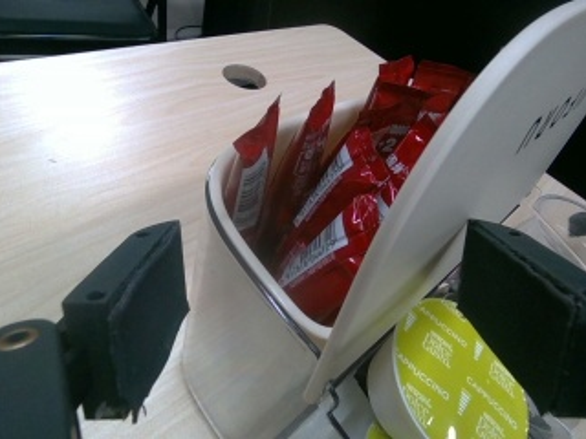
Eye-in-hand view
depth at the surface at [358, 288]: 74 mm
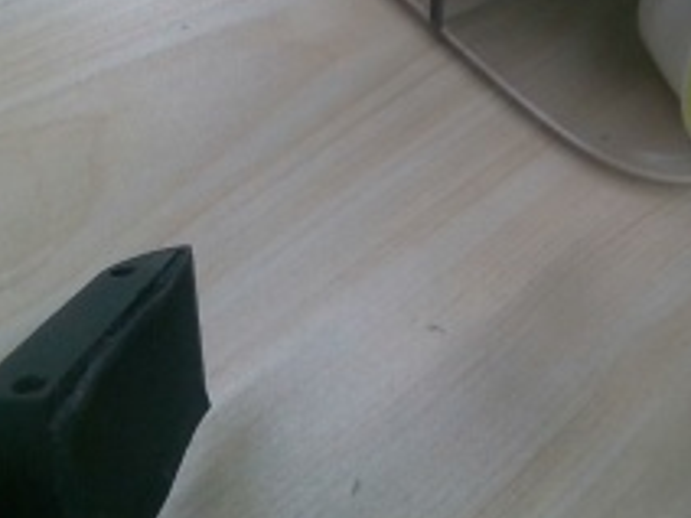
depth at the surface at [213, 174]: 148 mm
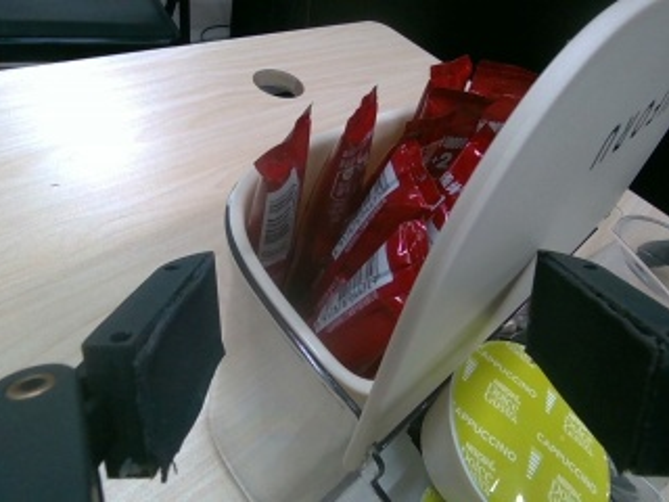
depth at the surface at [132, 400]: 65 mm
